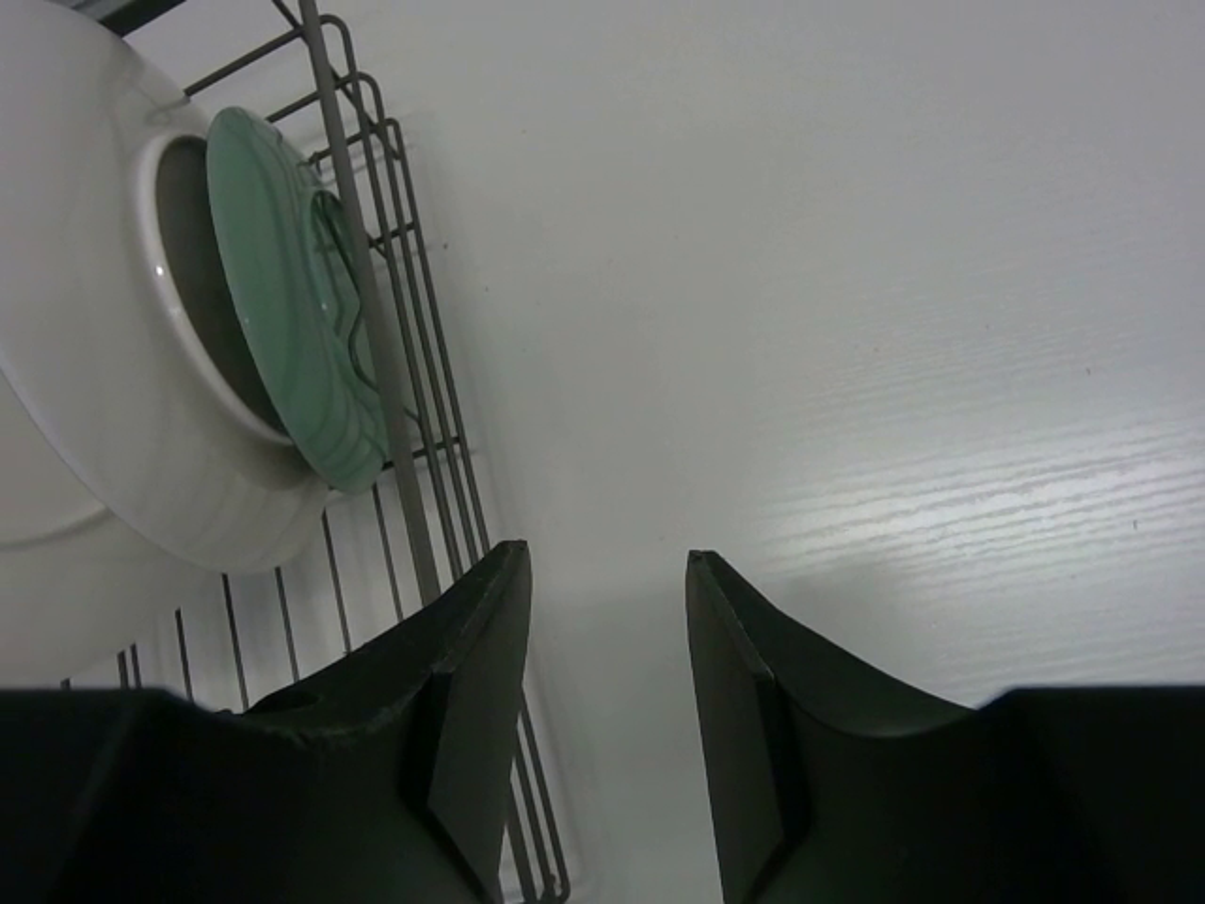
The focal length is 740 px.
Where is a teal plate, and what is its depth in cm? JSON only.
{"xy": [283, 226], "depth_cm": 24.8}
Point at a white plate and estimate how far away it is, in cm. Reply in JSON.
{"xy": [98, 353], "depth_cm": 20.1}
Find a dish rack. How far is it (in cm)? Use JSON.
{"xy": [428, 475], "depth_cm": 35.2}
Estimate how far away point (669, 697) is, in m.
0.30
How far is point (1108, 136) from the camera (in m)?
0.29
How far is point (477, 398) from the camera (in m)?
0.35
